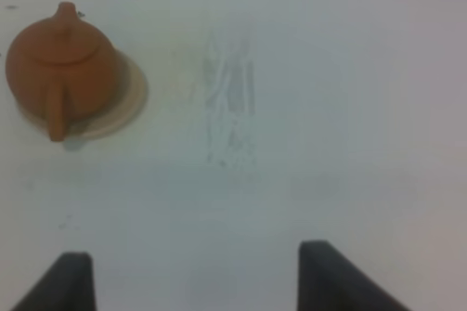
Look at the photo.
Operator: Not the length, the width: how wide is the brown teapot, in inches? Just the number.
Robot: 3.3
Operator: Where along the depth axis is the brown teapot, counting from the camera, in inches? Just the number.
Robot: 16.3
